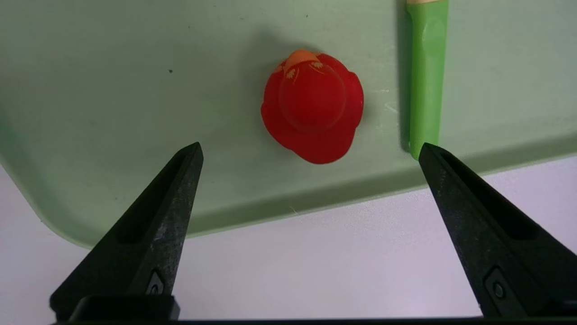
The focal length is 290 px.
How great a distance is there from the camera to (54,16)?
0.127 meters

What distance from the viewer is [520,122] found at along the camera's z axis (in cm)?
16.2

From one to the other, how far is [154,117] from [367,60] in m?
0.110

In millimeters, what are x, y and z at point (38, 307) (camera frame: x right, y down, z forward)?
(-167, 99, 194)

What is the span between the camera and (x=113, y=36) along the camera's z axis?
5.18 inches

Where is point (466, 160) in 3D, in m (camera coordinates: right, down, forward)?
(0.105, 0.000, 0.167)

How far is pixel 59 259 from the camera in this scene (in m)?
0.180

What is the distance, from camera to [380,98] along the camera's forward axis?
0.496ft

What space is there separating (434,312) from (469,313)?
3.0 cm

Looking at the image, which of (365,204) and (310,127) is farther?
(365,204)

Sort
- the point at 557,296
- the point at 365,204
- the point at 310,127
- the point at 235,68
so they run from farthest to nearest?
the point at 365,204 > the point at 235,68 > the point at 310,127 > the point at 557,296

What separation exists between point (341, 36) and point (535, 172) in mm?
148

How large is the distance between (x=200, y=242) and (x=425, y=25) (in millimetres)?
169

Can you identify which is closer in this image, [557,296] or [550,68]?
[557,296]

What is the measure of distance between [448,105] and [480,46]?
0.031m

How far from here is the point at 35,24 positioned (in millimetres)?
128

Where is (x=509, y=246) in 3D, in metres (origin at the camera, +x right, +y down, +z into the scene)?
(0.056, 0.022, 0.072)

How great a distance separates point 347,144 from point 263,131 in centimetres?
4.5

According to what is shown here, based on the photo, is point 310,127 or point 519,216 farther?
point 310,127

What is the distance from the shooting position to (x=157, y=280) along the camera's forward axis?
0.255 feet

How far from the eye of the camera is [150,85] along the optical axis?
14.1 centimetres

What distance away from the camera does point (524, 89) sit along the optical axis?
15.4 cm

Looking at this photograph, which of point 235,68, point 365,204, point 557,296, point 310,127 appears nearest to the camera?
point 557,296
